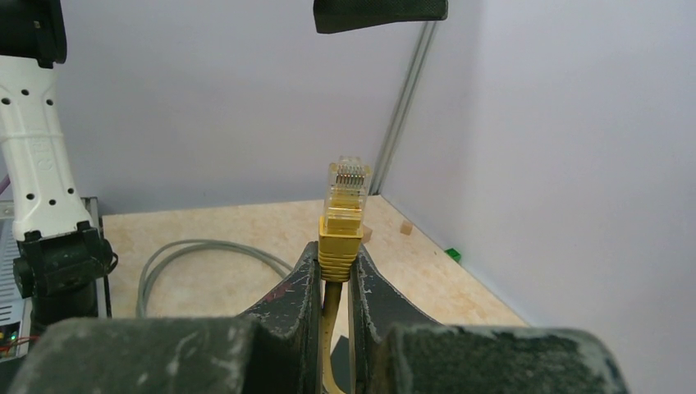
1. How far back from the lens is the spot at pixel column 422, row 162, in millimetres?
979 millimetres.
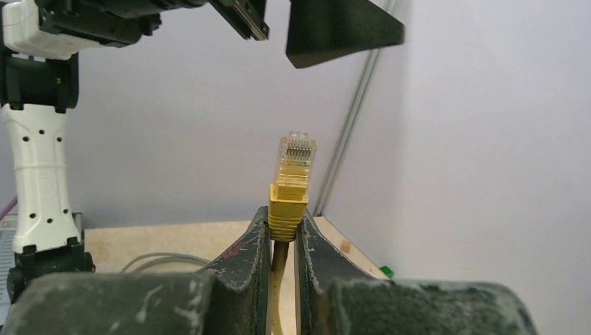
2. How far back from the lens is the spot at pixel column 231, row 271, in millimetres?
73 millimetres.
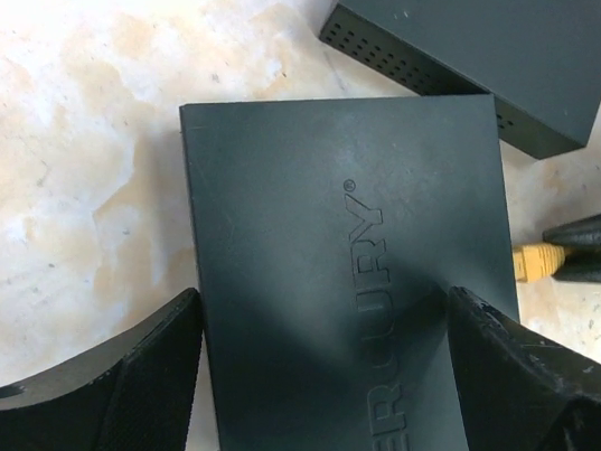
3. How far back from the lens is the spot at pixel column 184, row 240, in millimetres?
156 millimetres.
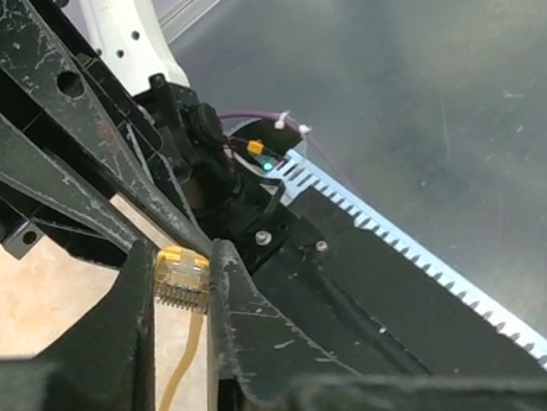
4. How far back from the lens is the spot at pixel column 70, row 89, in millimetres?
184 millimetres.
